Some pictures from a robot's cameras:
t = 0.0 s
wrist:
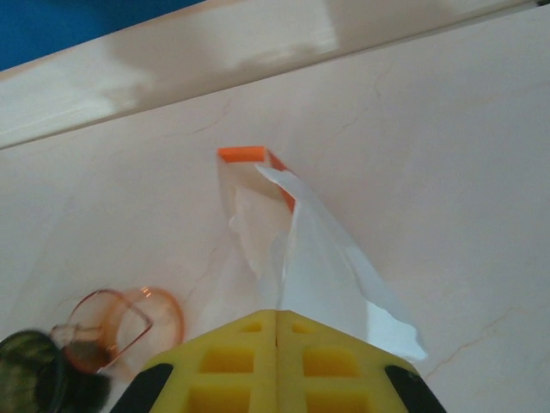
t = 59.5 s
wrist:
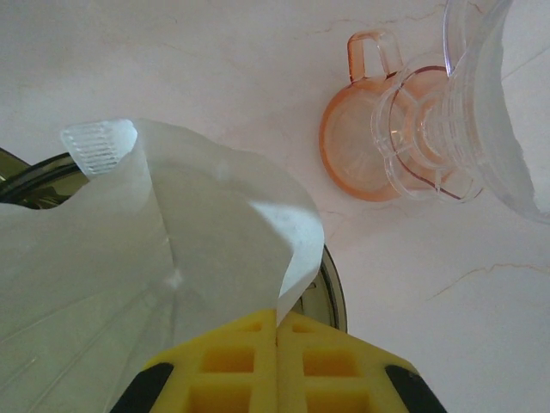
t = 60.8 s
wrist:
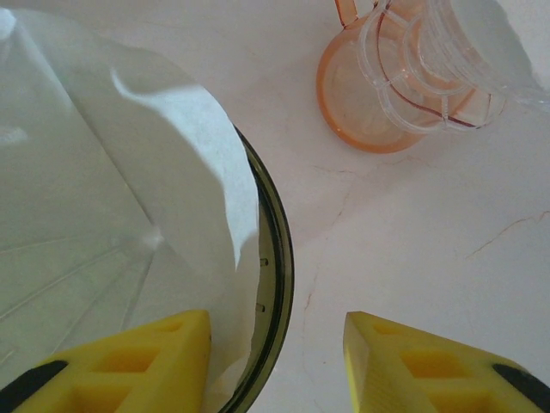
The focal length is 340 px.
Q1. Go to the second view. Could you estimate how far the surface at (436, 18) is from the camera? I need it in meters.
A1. 0.312

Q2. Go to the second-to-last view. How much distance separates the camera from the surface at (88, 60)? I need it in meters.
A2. 0.239

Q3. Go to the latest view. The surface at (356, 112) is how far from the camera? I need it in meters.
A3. 0.269

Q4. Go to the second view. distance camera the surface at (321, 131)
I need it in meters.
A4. 0.281

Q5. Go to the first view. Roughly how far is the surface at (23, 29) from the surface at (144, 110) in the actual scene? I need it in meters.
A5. 0.184

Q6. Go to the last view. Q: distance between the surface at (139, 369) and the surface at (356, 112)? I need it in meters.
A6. 0.244

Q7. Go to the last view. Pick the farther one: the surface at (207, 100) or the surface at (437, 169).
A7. surface at (437, 169)

